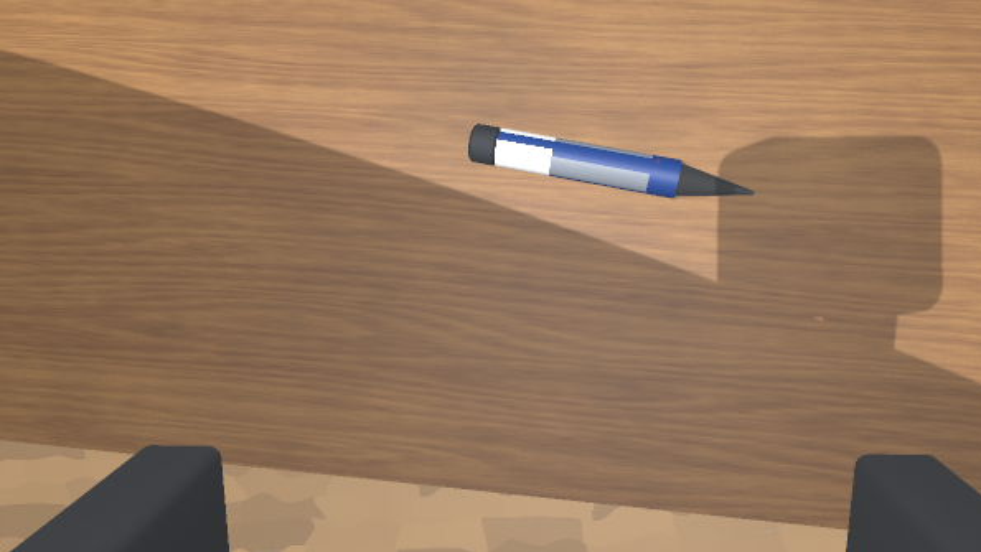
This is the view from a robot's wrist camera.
<question>Side offset from my fingertips to the marker at 594,163?</question>
<answer>right 0.7 inches</answer>
<question>What's the distance from the claw tips to the point at 572,43?</question>
<answer>6.5 inches</answer>
<question>What is the forward (approach-axis) distance from the jaw tips to the marker at 594,163?</question>
<answer>4.6 inches</answer>
<question>According to the camera on the gripper, do we move up or down to point at the marker at 594,163?</question>
<answer>up</answer>
<question>camera to the point at 920,130 distance pls</question>
<answer>8.8 inches</answer>
<question>I need to center on the point at 920,130. Shift left or right?</question>
<answer>right</answer>
<question>Which way, up or down in the wrist camera picture, should the jaws move so they point straight at the point at 920,130?</question>
<answer>up</answer>
